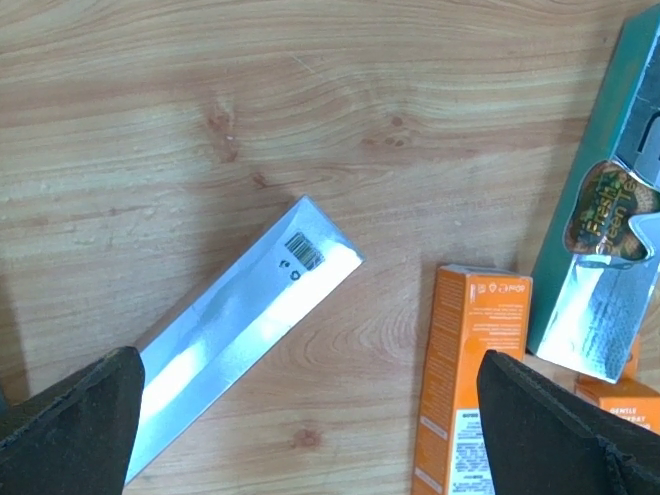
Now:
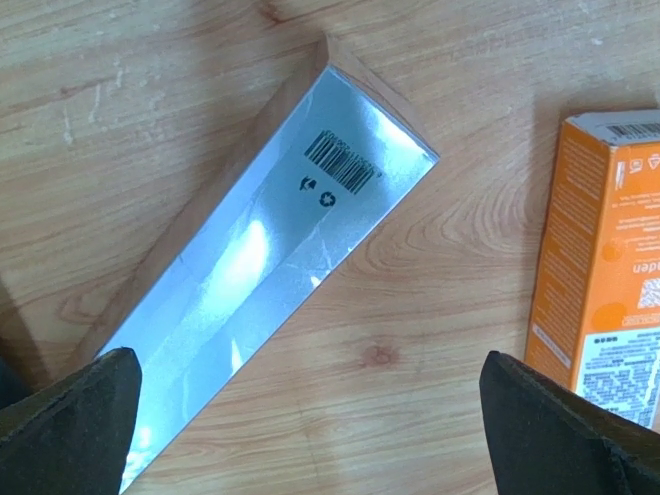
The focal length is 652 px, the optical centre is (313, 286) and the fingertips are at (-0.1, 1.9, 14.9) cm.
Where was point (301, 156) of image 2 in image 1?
[282, 246]
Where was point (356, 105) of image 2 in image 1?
[319, 221]
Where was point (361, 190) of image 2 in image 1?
[316, 271]
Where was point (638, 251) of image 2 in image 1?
[487, 348]
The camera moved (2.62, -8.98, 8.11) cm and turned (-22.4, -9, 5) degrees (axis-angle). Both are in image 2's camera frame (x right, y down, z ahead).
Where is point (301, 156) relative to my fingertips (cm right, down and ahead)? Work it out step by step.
Match in image 1: (282, 246)
Lens distortion: small
With the camera's turn undone = (282, 246) rotated by (22.4, 9, -5) degrees = (372, -33)
Shift in y = -33 - 156 = -189 px
Pixels from centre = -33 - 286 = -319 px
Depth = (focal length * move down - pixels from centre * move ahead) / shift = (652 * (-8.98) - (-319) * 8.11) / (-189) = (-5854.96 - (-2587.09)) / (-189) = -3267.87 / (-189) = 17.3 cm
Right of the camera = (x - centre x) * depth / focal length = (301 - 313) * 17.3 / 652 = -0.3 cm
Down from the camera = (y - centre y) * depth / focal length = (156 - 286) * 17.3 / 652 = -3.4 cm
Offset = (right, down, depth) - fingertips = (-0.3, -3.4, 17.3) - (-0.1, 1.9, 14.9) = (-0.2, -5.3, 2.4) cm
Would the fingertips close on that exact spot? no
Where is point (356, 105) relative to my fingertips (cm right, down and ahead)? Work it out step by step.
Match in image 1: (319, 221)
Lens distortion: small
With the camera's turn undone = (319, 221) rotated by (22.4, 9, -5) degrees = (412, -71)
Shift in y = -71 - 105 = -176 px
Pixels from centre = -71 - 286 = -357 px
Depth = (focal length * move down - pixels from centre * move ahead) / shift = (652 * (-8.98) - (-357) * 8.11) / (-176) = (-5854.96 - (-2895.27)) / (-176) = -2959.69 / (-176) = 16.8 cm
Right of the camera = (x - centre x) * depth / focal length = (356 - 313) * 16.8 / 652 = 1.1 cm
Down from the camera = (y - centre y) * depth / focal length = (105 - 286) * 16.8 / 652 = -4.7 cm
Offset = (right, down, depth) - fingertips = (1.1, -4.7, 16.8) - (-0.1, 1.9, 14.9) = (1.2, -6.6, 1.9) cm
Would the fingertips close on that exact spot? no
